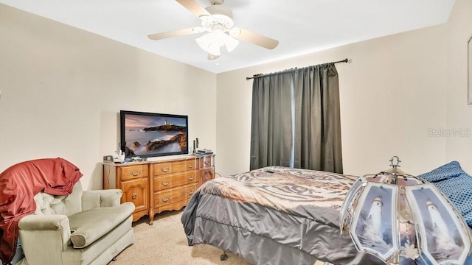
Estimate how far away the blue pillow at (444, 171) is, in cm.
172.8
